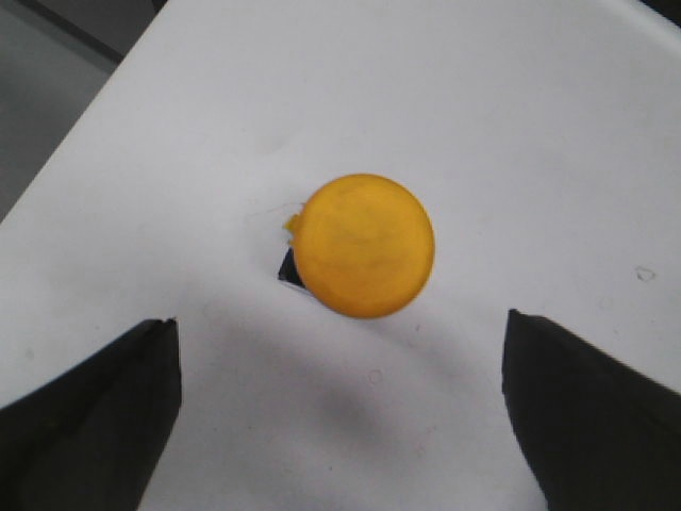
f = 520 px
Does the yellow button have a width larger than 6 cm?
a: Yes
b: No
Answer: b
